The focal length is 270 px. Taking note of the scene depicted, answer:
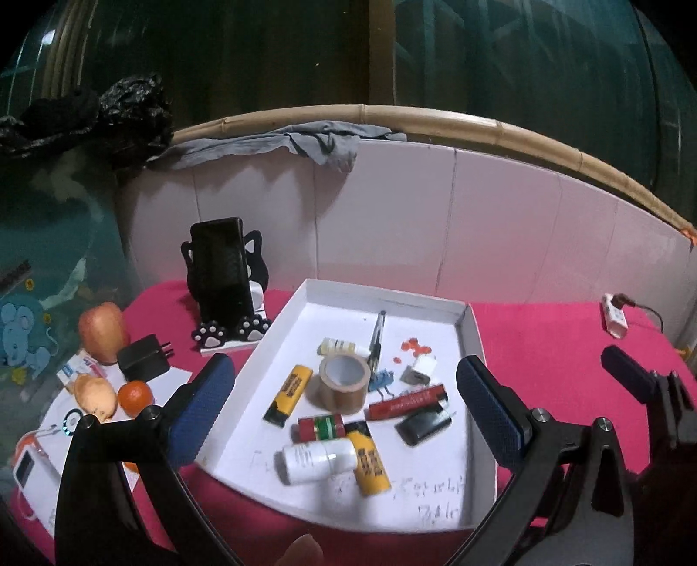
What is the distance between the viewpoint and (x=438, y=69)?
0.402 metres

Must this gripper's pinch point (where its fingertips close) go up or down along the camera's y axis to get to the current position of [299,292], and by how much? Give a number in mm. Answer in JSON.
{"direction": "up", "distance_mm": 25}

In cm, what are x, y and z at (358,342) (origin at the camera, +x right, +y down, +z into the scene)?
(1.8, 7.6, 35.0)

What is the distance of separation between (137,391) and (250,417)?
0.432ft

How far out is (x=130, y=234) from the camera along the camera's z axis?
15.80 inches

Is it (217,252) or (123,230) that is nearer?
(217,252)

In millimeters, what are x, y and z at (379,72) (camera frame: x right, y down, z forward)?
(59, -364, 349)

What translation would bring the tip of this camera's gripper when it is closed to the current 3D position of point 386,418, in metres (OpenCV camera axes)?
(0.042, 0.099, 0.115)

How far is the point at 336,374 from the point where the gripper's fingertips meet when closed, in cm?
13.4

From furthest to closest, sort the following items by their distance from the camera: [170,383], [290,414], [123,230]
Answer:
1. [123,230]
2. [170,383]
3. [290,414]

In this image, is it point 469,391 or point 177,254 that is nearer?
point 469,391

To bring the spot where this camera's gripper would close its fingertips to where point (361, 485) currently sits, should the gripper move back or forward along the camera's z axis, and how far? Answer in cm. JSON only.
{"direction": "forward", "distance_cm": 5.5}

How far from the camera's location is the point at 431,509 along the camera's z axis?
0.538 feet

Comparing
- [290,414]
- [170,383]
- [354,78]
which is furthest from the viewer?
[354,78]

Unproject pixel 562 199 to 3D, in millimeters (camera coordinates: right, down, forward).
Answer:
(370, -148, 328)

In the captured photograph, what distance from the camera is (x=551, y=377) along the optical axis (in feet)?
0.909

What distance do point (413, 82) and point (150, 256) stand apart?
632 mm

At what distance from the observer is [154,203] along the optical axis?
0.373m

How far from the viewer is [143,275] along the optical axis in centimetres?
44.8

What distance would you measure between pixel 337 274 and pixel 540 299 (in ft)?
1.308

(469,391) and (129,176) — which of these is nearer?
(469,391)

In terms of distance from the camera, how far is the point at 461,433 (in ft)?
0.758

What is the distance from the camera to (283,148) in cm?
33.2

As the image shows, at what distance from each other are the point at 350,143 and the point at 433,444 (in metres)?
0.366

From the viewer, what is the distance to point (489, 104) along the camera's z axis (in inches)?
16.71

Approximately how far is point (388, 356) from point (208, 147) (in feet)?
1.305

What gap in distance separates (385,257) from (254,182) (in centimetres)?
22.9
